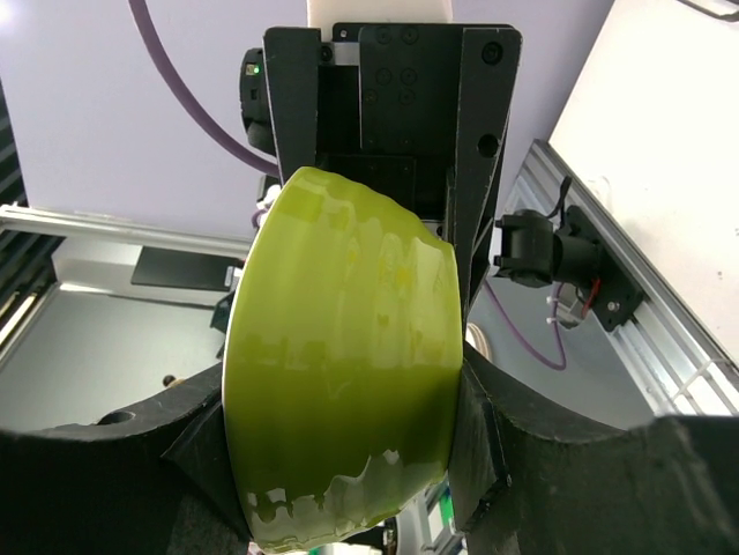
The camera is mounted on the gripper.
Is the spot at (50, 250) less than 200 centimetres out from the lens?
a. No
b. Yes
a. No
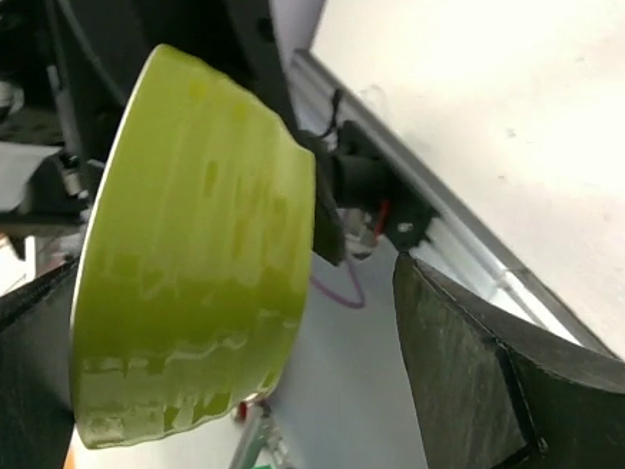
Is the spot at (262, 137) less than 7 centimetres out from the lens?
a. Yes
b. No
b. No
